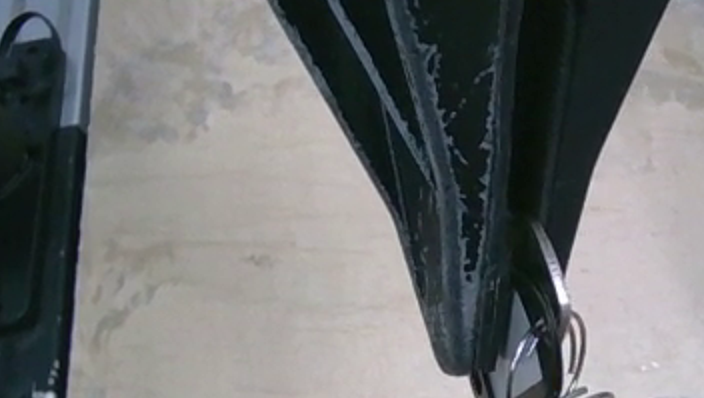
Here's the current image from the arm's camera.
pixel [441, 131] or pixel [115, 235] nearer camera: pixel [441, 131]
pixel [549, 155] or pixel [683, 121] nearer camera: pixel [549, 155]
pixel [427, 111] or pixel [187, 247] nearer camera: pixel [427, 111]
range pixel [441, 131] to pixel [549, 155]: 1.7 cm
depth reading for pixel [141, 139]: 52.1 cm
